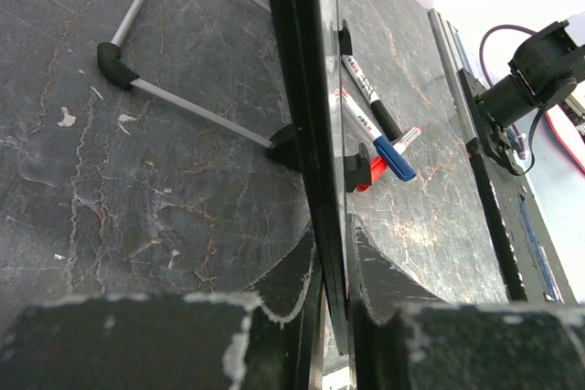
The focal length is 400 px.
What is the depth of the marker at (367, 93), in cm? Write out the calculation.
Actual size ≈ 9.5 cm
Edge pixels: (343, 56), (397, 139)
Size in pixels = √((397 − 343)² + (139 − 56)²) = 99 px
Distance from the camera = focal length × actual size / size in pixels = 400 × 9.5 / 99 = 38.4 cm
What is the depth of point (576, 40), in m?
0.490
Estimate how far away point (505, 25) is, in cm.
79.9
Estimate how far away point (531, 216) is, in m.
0.502
